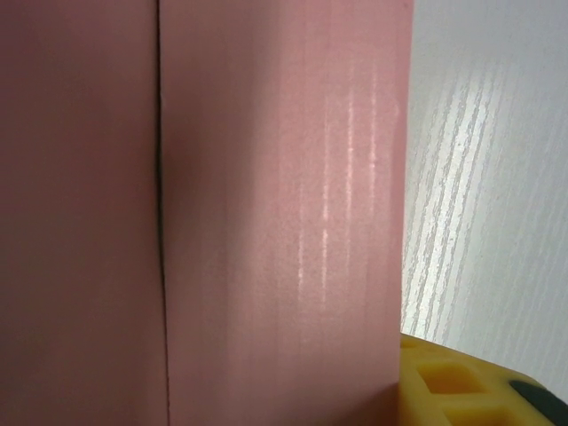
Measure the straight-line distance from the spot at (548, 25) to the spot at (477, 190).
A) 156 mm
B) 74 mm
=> B) 74 mm
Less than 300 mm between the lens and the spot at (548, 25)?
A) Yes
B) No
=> A) Yes
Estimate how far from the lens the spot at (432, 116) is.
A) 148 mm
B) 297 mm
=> A) 148 mm
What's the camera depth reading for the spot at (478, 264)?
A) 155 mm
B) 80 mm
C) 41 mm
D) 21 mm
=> A) 155 mm
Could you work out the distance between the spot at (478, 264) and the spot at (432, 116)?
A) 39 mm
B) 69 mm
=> B) 69 mm
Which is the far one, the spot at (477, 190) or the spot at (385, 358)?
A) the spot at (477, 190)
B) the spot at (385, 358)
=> A) the spot at (477, 190)
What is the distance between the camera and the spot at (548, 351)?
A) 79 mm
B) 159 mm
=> B) 159 mm
